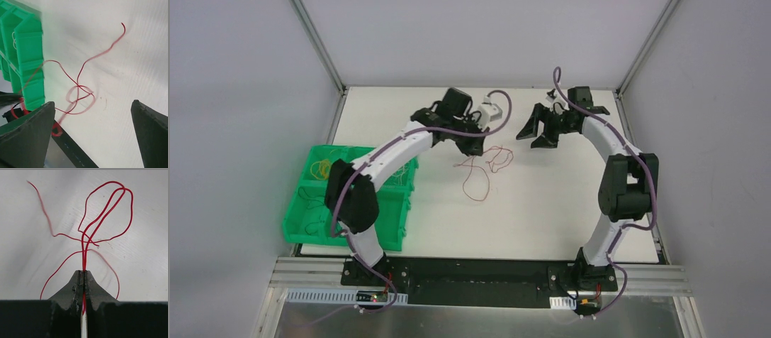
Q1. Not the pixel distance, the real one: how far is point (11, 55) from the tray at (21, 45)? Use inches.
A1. 5.1 inches.

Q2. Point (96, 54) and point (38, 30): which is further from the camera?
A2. Point (38, 30).

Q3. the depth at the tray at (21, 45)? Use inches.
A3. 17.3 inches.

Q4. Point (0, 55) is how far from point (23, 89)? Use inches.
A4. 9.2 inches.

